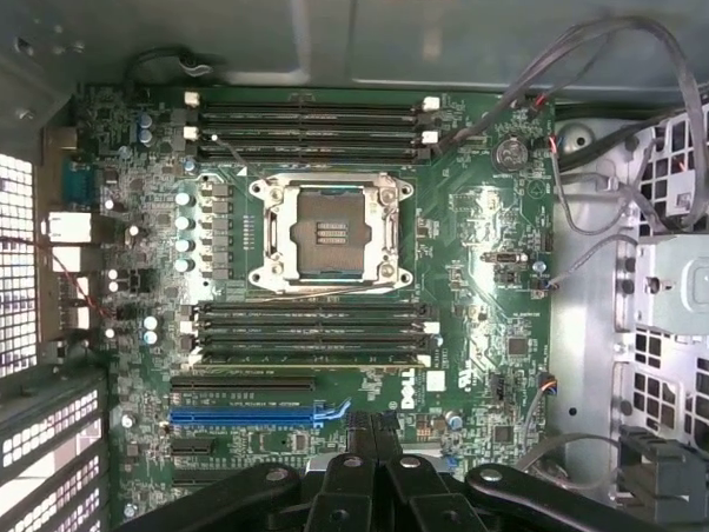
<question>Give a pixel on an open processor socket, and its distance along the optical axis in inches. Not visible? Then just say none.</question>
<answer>(325, 231), 12 inches</answer>
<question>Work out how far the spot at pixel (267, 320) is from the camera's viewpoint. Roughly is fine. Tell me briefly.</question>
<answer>Roughly 11 inches.</answer>
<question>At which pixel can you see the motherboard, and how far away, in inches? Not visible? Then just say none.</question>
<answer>(476, 246), 12 inches</answer>
